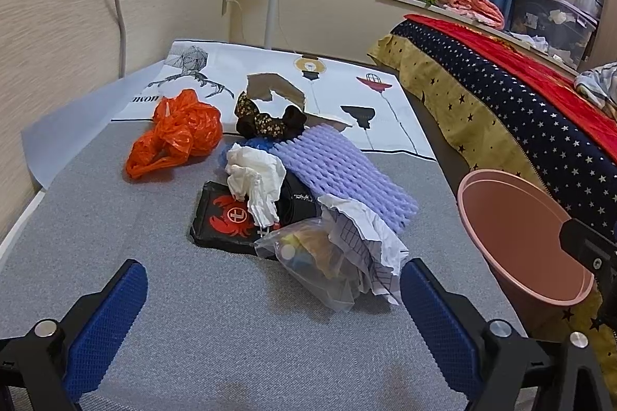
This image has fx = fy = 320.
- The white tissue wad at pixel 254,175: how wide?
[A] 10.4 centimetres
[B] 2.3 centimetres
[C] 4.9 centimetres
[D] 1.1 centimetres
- C
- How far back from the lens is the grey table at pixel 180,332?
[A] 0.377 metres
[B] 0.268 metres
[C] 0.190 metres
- C
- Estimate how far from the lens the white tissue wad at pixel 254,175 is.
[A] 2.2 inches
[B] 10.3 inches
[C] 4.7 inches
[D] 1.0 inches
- B
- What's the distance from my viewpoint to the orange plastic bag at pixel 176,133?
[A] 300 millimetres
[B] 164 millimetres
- A
